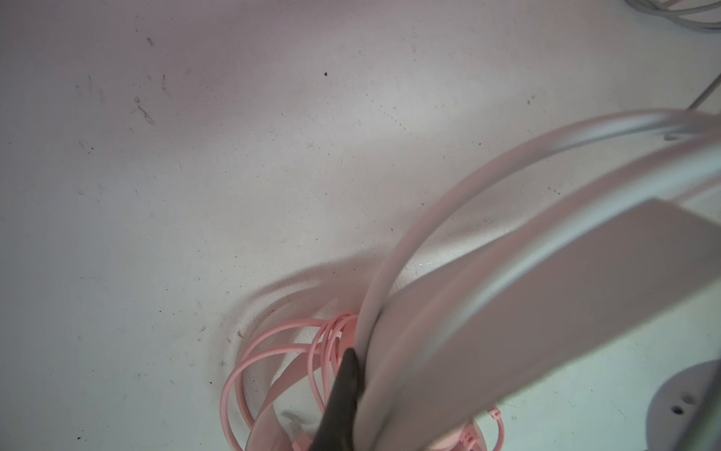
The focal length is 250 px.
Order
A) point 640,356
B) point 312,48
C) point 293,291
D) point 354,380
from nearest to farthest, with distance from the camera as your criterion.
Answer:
point 354,380 < point 312,48 < point 293,291 < point 640,356

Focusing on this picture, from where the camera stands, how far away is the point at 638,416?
11.40 inches

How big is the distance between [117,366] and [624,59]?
54.0cm

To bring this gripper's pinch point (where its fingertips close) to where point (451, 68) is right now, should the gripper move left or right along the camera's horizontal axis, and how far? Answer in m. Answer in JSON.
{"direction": "right", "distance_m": 0.077}

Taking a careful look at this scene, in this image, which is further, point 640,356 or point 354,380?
point 640,356

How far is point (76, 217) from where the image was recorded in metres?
0.22

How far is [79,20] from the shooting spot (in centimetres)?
19.6

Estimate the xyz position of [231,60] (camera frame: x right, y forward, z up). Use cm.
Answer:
(-10.7, 20.6, 12.3)

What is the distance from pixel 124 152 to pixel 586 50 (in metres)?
0.41

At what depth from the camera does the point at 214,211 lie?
0.23 meters

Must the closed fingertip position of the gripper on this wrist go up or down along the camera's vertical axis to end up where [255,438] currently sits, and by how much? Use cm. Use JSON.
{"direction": "down", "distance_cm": 12.0}

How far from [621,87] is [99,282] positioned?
19.74 inches

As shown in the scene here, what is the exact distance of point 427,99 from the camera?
0.22 meters

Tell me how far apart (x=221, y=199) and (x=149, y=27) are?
0.440 ft

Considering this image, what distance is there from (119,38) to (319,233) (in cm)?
21.4

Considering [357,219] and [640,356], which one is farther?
[640,356]

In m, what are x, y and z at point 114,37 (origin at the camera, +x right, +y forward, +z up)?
(-0.196, 0.199, 0.136)

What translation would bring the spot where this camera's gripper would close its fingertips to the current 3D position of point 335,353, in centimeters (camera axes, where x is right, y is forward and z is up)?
(-1.9, 9.4, -4.1)

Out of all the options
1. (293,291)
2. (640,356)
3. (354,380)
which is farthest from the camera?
(640,356)

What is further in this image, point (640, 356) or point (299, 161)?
point (640, 356)

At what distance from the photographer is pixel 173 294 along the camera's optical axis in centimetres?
23.6

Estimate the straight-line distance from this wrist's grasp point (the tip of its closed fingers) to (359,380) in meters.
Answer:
0.02

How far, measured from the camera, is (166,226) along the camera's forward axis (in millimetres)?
225

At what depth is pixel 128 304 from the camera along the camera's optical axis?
0.23m

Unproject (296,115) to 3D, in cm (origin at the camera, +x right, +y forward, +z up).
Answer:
(-5.6, 21.6, 8.4)

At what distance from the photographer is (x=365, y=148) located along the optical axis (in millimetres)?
223

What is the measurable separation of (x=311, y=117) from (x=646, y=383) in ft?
1.46
